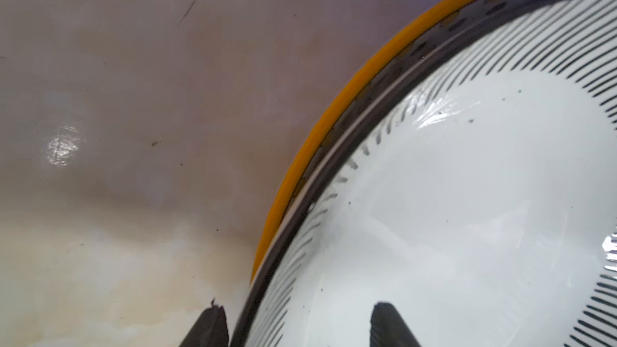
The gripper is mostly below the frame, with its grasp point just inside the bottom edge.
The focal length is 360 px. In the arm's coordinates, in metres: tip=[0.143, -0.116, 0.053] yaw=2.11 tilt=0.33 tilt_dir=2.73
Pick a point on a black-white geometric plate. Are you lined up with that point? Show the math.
Black-white geometric plate: pixel (504, 174)
Going straight down, the gripper lands at: (256, 228)
Gap right in the picture ≈ 0.091 m
Gap up in the picture ≈ 0.020 m
Picture right, in the arm's axes = (cos(yaw), sin(yaw)) = (cos(2.11), sin(2.11)) = (-0.513, 0.858)
Picture up, in the arm's axes = (-sin(yaw), cos(yaw)) = (-0.858, -0.513)
Move = gap right × picture right + gap up × picture up = 0.091 × (-0.513, 0.858) + 0.020 × (-0.858, -0.513) = (-0.064, 0.068) m
Goal = tip + move = (0.143, -0.116) + (-0.064, 0.068) = (0.079, -0.048) m
Length of the move = √((-0.064)² + 0.068²) = 0.093 m
Lined up (within 0.02 m)? 0.093 ≥ 0.02, so no
